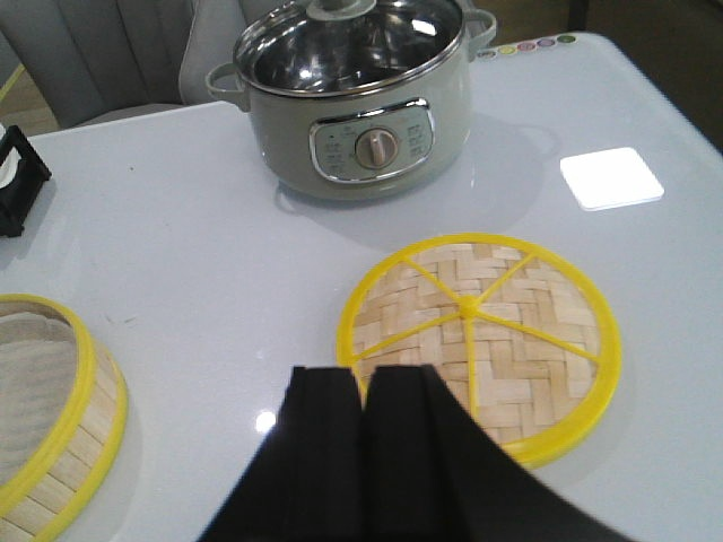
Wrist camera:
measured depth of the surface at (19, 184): 68.1 centimetres
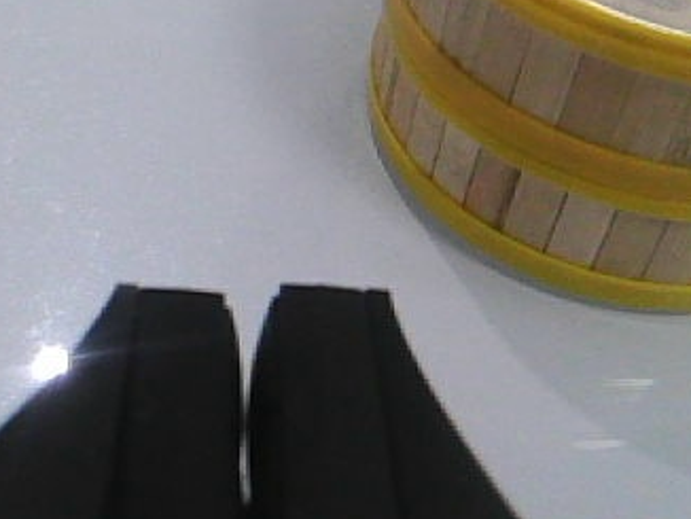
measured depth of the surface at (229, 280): 40.6 centimetres
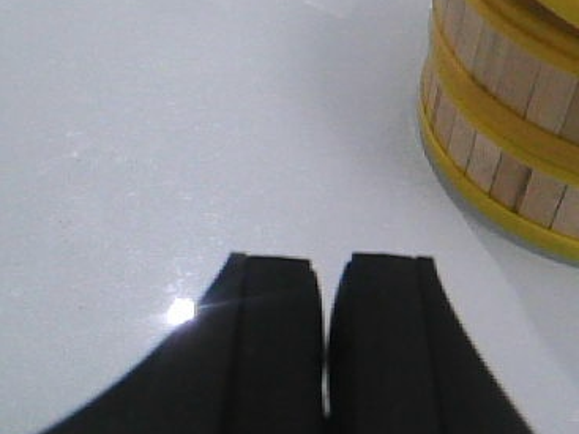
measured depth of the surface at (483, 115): 37.8 centimetres
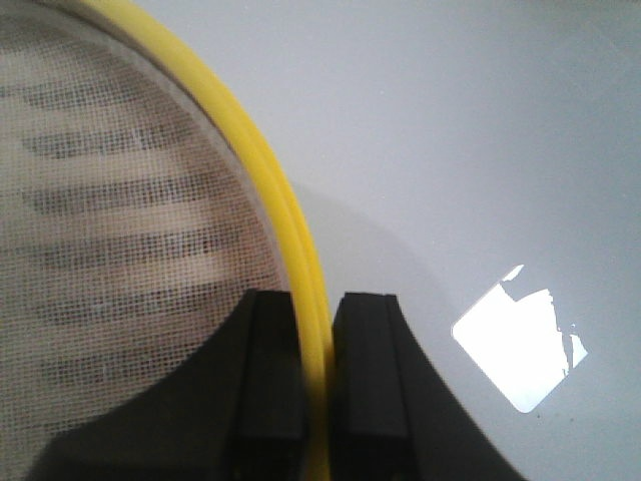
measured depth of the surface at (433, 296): 22.8 centimetres
